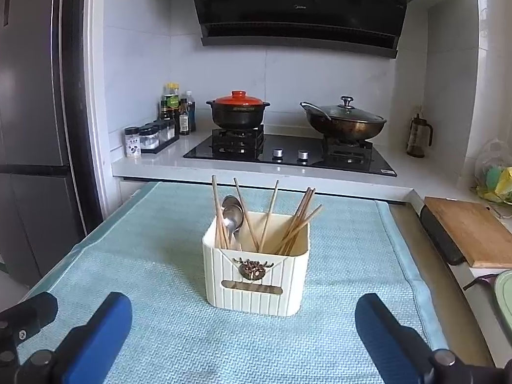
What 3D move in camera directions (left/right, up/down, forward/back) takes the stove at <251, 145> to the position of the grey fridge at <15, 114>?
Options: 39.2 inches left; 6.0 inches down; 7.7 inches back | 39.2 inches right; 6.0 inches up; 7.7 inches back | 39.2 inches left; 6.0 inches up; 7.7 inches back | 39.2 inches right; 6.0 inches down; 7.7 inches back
39.2 inches left; 6.0 inches up; 7.7 inches back
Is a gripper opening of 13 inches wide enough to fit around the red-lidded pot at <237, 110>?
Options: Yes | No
Yes
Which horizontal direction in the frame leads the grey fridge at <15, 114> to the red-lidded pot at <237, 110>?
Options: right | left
right
